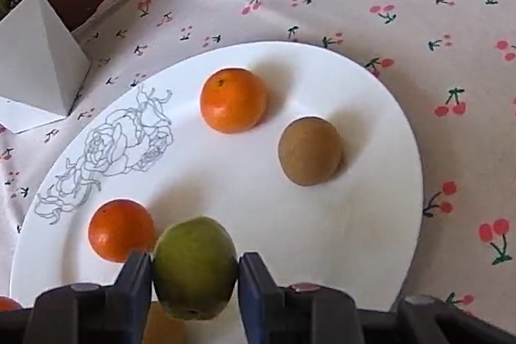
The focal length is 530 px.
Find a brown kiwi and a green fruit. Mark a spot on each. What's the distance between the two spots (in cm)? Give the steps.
Brown kiwi: at (310, 148), depth ~ 20.3 cm
Green fruit: at (197, 259), depth ~ 13.3 cm
Offset across the image ~ 5.3 cm
Depth offset = 20.3 - 13.3 = 7.0 cm
Straight-line distance = sqrt(offset across the image**2 + depth offset**2) = sqrt(5.3**2 + 7.0**2) = 8.8 cm
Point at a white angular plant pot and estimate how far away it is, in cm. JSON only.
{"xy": [24, 72], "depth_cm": 33.1}
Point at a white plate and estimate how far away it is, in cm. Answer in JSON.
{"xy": [349, 231], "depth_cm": 19.2}
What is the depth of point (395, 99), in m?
0.23
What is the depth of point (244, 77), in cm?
24.5
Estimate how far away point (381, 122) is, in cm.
20.7
